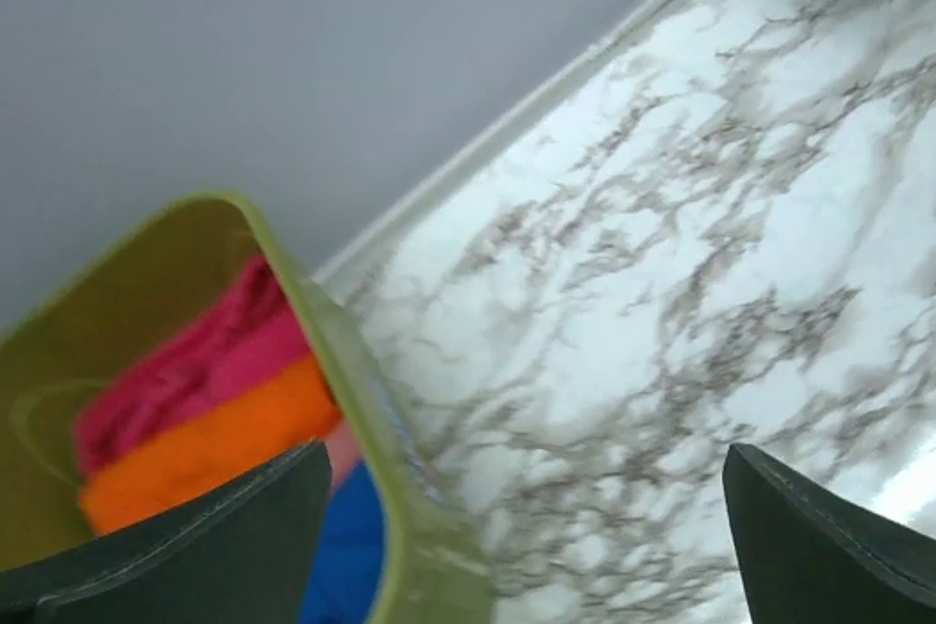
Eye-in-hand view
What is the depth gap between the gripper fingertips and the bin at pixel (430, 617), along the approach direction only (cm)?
5.8
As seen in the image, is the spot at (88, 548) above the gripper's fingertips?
no
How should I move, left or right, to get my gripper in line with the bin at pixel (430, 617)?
left
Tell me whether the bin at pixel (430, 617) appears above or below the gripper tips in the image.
below
